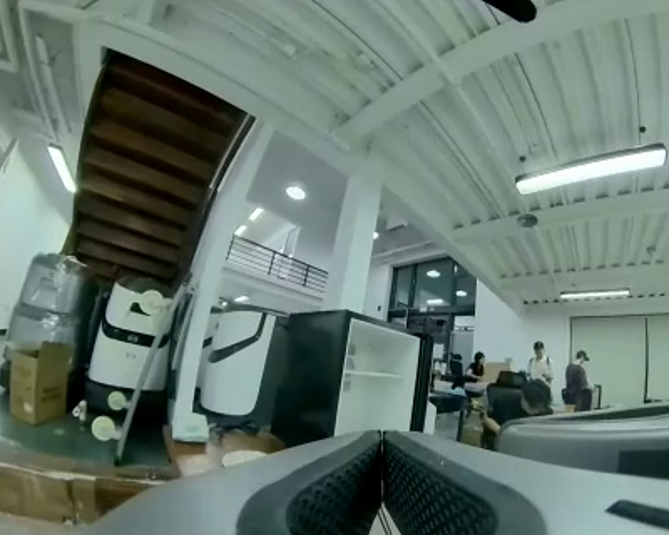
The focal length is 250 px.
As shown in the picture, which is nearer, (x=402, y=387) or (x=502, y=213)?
(x=402, y=387)

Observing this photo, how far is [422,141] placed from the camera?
2591mm

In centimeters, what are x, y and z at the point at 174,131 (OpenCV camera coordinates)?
(-166.8, -144.0, 240.3)

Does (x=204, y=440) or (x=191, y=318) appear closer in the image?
(x=204, y=440)

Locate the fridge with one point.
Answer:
[347,377]

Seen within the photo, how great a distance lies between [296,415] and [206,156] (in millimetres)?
2896

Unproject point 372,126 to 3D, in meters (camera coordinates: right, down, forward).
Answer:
(0.317, -1.356, 2.306)

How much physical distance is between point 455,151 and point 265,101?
198.9cm

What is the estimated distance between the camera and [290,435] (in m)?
0.885

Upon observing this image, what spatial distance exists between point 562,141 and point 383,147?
1946mm

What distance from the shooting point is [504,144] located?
88.79 inches

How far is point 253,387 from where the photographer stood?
194.7 cm

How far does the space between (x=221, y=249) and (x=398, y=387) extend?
5.265ft

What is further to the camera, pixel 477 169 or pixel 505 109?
pixel 477 169

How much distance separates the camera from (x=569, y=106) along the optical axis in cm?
156.6

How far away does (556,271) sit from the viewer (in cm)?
423.9

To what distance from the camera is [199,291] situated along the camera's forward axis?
175.2 cm

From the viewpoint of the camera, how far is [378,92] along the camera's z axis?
2181 millimetres
